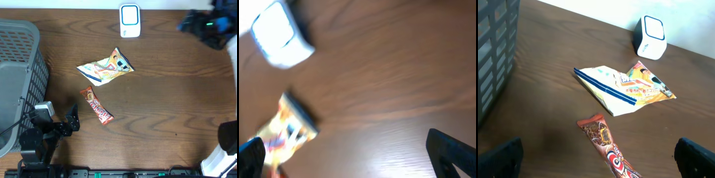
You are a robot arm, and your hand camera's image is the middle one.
(1) Does point 241,117 appear closer to the camera than the scanner at 280,34 in this picture? (Y/N)
Solution: N.
(2) Which is closer: point 242,107, point 298,16?
Solution: point 298,16
(3) Identify whichever of the snack bag at 290,129 and point 472,145 lies farther from the camera.
Solution: snack bag at 290,129
